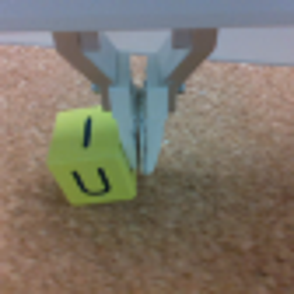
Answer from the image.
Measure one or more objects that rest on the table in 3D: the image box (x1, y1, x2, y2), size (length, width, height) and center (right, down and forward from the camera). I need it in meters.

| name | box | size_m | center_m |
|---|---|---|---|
| yellow-green cube | [46, 105, 136, 206] | [0.038, 0.032, 0.041] | [-0.025, 0.006, 0.184] |

